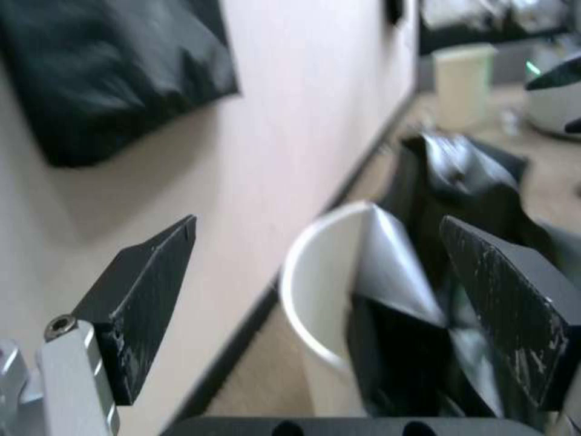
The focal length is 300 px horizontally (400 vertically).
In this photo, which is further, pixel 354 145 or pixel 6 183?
pixel 354 145

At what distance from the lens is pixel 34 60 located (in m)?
0.261

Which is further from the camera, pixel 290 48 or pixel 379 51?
pixel 379 51

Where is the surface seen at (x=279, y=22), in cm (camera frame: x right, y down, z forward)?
(-2.3, -34.0, 66.7)

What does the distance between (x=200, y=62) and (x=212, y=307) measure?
0.323 meters

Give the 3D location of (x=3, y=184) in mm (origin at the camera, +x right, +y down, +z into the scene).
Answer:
(-286, -27, 292)

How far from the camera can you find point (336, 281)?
1.340 ft

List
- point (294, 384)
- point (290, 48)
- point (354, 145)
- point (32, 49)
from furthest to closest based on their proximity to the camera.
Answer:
point (354, 145) → point (290, 48) → point (294, 384) → point (32, 49)

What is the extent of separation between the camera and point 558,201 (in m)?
0.772

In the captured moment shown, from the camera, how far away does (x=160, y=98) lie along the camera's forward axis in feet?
1.135

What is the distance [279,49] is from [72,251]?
51.6cm

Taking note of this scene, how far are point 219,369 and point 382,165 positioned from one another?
94.0 cm

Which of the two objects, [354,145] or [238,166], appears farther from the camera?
[354,145]

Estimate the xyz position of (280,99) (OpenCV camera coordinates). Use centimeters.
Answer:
(-2.1, -21.5, 69.2)

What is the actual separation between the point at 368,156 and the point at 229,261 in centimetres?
85.8

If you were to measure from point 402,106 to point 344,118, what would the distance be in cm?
84.8

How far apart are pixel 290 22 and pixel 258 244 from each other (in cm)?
40.6

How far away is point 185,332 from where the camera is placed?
19.76 inches

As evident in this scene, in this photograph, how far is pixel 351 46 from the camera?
40.54 inches

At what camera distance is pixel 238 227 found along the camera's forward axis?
0.603 m

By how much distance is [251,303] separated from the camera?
651mm

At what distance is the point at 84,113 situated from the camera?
0.287 meters

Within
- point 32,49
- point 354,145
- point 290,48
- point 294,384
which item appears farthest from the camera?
point 354,145
